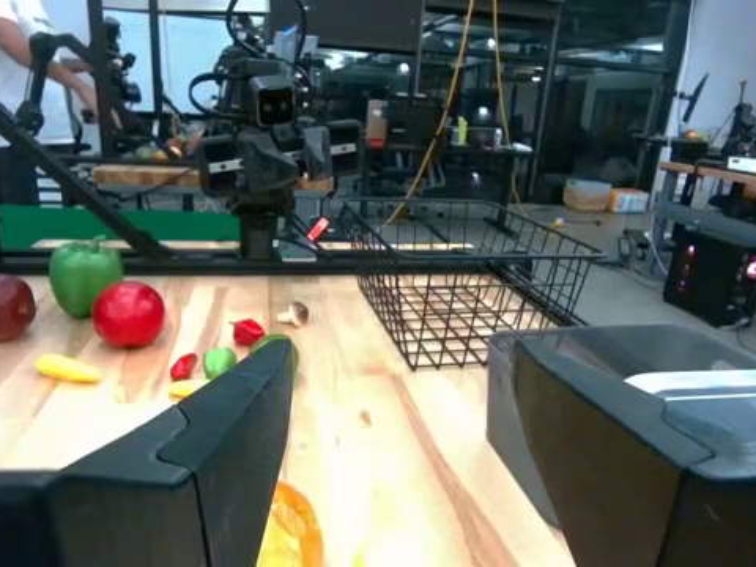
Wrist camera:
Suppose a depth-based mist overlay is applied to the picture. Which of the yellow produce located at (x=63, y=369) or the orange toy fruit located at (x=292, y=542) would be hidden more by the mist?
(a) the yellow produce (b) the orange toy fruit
a
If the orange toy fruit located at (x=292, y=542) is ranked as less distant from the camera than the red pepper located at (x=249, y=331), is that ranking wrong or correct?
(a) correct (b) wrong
a
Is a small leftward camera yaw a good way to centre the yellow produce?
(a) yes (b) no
a
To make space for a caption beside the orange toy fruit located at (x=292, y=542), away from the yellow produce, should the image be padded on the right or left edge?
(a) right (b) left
a
